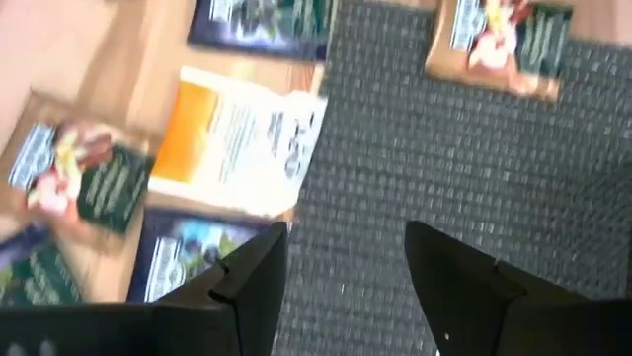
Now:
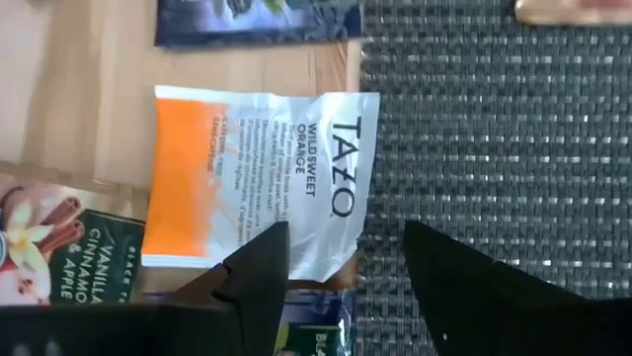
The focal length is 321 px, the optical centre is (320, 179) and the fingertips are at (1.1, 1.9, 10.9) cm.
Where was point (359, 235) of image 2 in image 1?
[299, 190]
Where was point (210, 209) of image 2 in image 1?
[203, 156]
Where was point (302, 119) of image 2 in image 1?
[275, 108]
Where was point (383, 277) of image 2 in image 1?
[312, 223]
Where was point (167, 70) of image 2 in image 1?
[191, 61]
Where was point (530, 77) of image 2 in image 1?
[429, 109]
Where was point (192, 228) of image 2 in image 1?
[187, 166]
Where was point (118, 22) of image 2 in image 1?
[164, 22]
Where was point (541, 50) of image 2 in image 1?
[438, 94]
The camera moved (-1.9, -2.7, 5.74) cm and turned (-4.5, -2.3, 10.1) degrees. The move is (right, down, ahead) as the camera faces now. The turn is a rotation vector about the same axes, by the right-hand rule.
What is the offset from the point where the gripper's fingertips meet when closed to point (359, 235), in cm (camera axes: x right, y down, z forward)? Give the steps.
Match in image 1: (299, 190)
Lens distortion: small
Without the rotation = (299, 190) rotated by (4.5, 2.3, -10.1) degrees = (312, 167)
Shift in y = 167 − 235 = -68 px
Pixels from centre = 167 − 179 = -12 px
Depth = (focal length × move down − pixels from centre × move ahead) / shift = (321 × (-2.7) − (-12) × 5.74) / (-68) = (-866.7 − (-68.88)) / (-68) = -797.82 / (-68) = 11.7 cm
Right of the camera = (x − centre x) × depth / focal length = (359 − 320) × 11.7 / 321 = 1.4 cm
Down from the camera = (y − centre y) × depth / focal length = (235 − 179) × 11.7 / 321 = 2.0 cm
Offset = (right, down, depth) − fingertips = (1.4, 2.0, 11.7) − (1.1, 1.9, 10.9) = (0.3, 0.1, 0.8) cm
Between the fingers? maybe
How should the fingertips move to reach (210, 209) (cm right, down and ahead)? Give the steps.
Match in image 1: (203, 156)
Lens distortion: small
Without the rotation = (203, 156) rotated by (4.5, 2.3, -10.1) degrees = (212, 151)
Shift in y = 151 − 209 = -58 px
Pixels from centre = 151 − 179 = -28 px
Depth = (focal length × move down − pixels from centre × move ahead) / shift = (321 × (-2.7) − (-28) × 5.74) / (-58) = (-866.7 − (-160.72)) / (-58) = -705.98 / (-58) = 12.2 cm
Right of the camera = (x − centre x) × depth / focal length = (210 − 320) × 12.2 / 321 = -4.2 cm
Down from the camera = (y − centre y) × depth / focal length = (209 − 179) × 12.2 / 321 = 1.1 cm
Offset = (right, down, depth) − fingertips = (-4.2, 1.1, 12.2) − (1.1, 1.9, 10.9) = (-5.3, -0.8, 1.3) cm
Between the fingers? no
